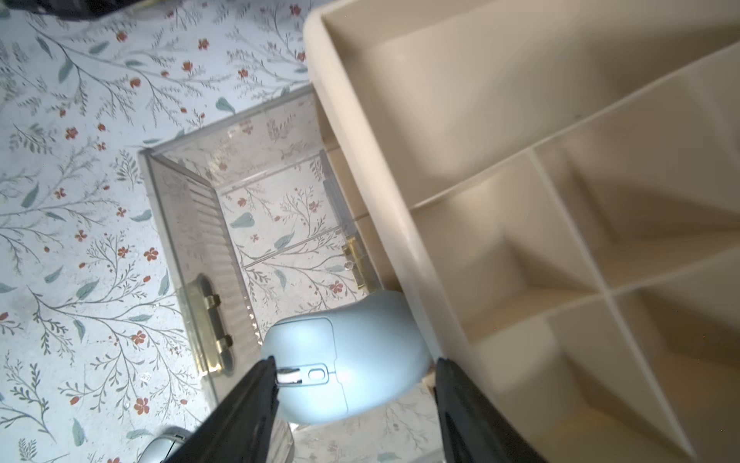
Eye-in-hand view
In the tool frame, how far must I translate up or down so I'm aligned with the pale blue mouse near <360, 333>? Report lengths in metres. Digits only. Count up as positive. -0.027
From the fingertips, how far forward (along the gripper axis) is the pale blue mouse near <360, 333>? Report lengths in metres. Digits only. 0.043
